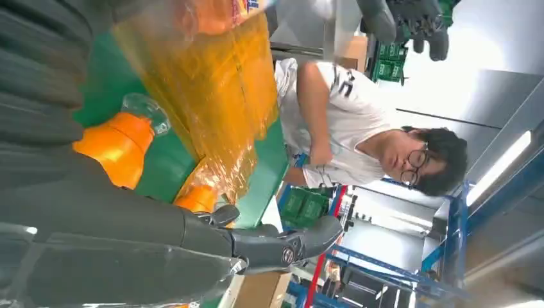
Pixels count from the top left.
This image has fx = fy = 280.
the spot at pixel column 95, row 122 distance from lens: 12.3 inches.
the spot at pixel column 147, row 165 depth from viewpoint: 16.0 inches.
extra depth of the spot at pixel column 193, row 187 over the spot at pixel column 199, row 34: 3.3 inches.
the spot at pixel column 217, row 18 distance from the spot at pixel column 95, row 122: 10.3 inches.
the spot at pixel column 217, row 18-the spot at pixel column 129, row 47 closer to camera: The spot at pixel column 129, row 47.
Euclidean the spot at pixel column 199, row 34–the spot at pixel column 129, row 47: 5.0 inches.
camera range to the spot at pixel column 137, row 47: 13.3 inches.
